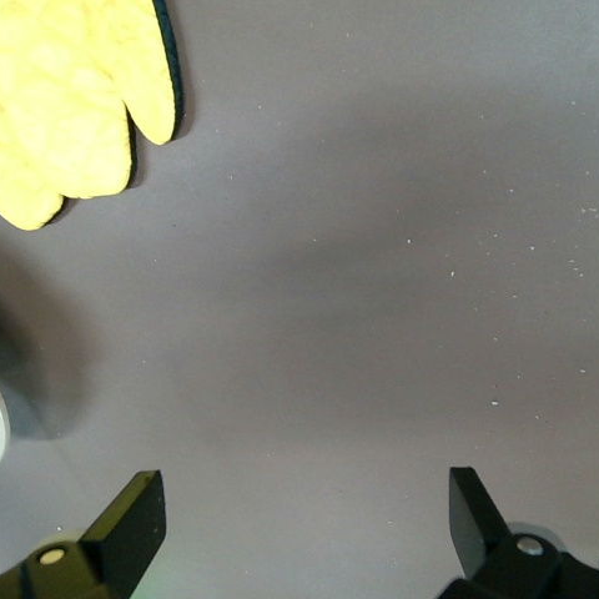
How far does the camera sit from the yellow oven mitts @ (56,94) (inches)? No need to be exact. Leave out the unit.
Answer:
15
In this wrist-cam shot, is the yellow oven mitts @ (56,94) right of the fingers? (yes/no)
Answer:
No.
Where is the yellow oven mitts @ (56,94) vertically relative to where my hand is pointing, in the wrist camera image (inches)? No need to be exact.
Answer:
8 up
